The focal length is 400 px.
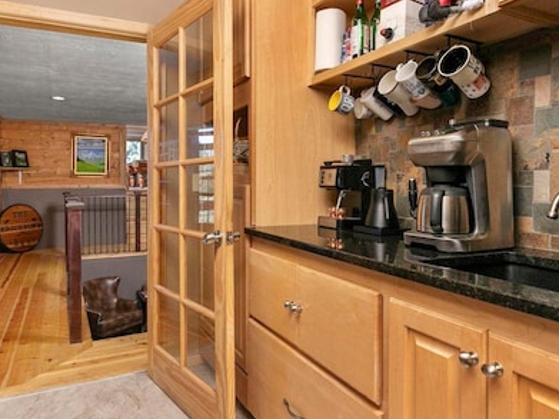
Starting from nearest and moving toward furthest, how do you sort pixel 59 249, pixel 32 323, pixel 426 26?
pixel 426 26 → pixel 32 323 → pixel 59 249

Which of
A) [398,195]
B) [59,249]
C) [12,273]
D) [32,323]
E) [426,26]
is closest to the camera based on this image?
[426,26]

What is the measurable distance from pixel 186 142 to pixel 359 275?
1.09 meters

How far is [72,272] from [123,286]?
192 cm

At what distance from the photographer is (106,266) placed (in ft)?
17.9

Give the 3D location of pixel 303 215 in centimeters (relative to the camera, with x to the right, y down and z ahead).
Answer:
(11, 2, 191)

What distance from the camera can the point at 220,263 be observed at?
5.26 ft

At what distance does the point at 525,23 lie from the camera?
3.96 ft

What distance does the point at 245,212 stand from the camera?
6.07 feet

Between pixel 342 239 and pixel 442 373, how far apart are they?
62 centimetres

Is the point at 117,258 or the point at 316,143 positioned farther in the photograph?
the point at 117,258

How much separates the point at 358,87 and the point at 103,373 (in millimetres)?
2114

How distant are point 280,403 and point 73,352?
6.02 feet

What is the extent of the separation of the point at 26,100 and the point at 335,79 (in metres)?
5.60

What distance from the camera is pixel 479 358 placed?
83cm

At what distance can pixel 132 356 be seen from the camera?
8.37 ft

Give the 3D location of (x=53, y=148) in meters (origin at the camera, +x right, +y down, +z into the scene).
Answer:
(-4.58, -1.25, 7.77)

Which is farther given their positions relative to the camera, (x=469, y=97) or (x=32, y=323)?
(x=32, y=323)

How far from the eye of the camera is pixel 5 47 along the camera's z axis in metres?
3.41

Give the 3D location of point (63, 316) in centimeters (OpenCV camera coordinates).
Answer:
(-202, 100, 363)

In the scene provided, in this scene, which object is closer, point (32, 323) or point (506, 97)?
point (506, 97)

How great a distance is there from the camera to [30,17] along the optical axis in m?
1.95

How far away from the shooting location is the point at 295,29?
184 cm
